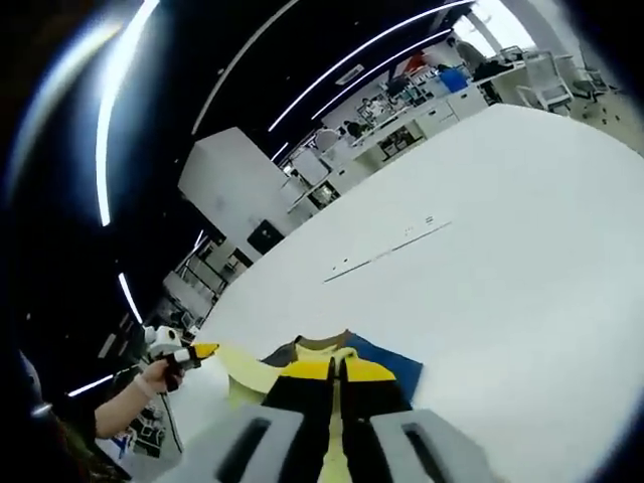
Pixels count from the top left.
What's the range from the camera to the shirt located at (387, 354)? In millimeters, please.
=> About 214 millimeters
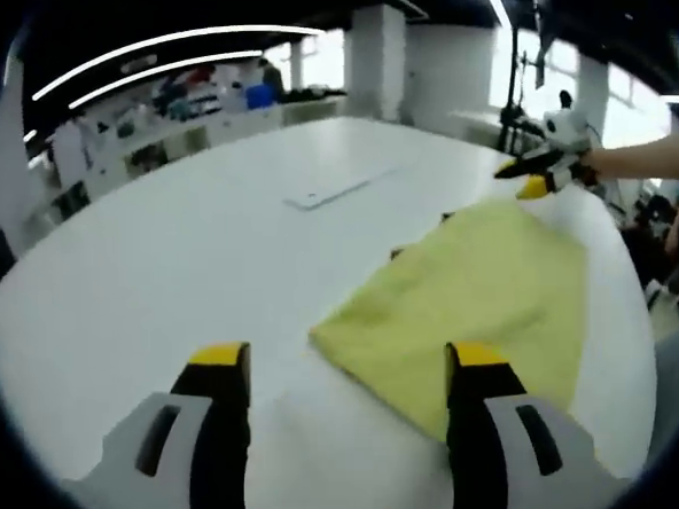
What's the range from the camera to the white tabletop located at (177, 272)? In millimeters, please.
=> About 237 millimeters
